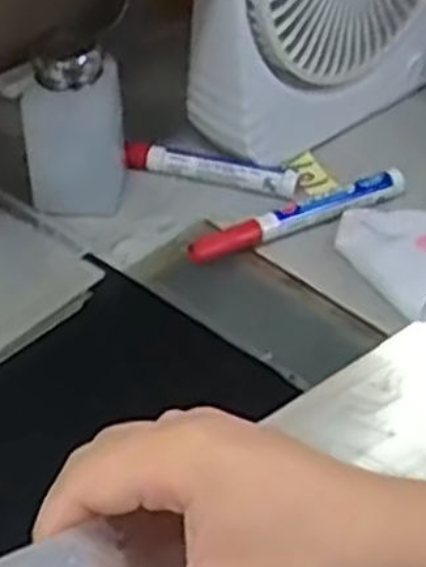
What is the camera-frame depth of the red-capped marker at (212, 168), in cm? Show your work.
Edge pixels: (124, 151), (298, 187)
Physical size across the view ≈ 11.3 cm
Size in pixels = √((298 − 124)² + (187 − 151)²) = 178 px
Focal length ≈ 940 px
Depth = focal length × physical size / size in pixels = 940 × 11.3 / 178 = 59.7 cm
